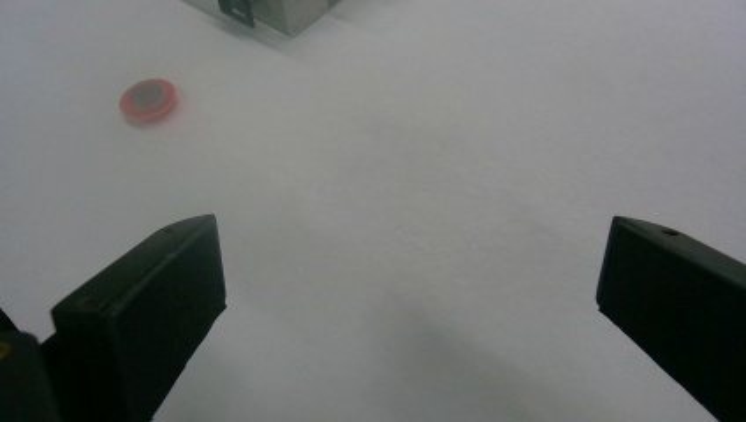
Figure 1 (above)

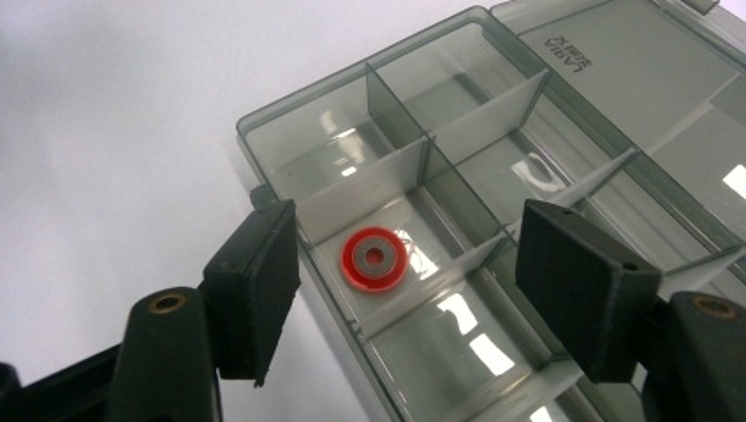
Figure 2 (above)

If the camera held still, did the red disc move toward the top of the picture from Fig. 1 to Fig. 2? no
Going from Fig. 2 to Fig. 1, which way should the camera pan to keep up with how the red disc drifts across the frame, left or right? left
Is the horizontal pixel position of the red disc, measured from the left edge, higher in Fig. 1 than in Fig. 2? no
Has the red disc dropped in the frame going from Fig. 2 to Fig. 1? no
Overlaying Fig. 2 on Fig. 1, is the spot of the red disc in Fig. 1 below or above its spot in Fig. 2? above
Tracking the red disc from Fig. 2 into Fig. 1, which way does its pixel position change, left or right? left
